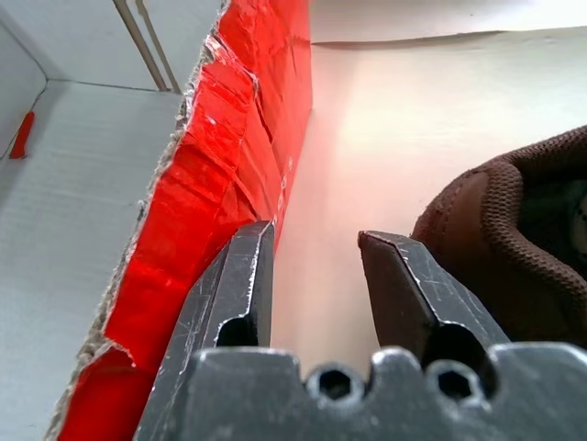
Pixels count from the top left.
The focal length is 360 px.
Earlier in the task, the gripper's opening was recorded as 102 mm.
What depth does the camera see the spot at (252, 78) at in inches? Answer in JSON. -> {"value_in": 4.0}
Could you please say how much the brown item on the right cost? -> Sorry, I can't tell its price.
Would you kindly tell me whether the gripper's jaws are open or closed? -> They are open.
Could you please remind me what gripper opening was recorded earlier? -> It was 102 mm.
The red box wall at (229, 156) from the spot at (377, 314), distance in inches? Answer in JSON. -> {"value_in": 2.1}
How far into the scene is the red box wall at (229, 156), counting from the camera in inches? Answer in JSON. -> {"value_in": 3.5}
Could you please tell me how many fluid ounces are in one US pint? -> 16 US fluid ounces.
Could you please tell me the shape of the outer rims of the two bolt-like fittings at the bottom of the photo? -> The outer rims of the two fittings look round.
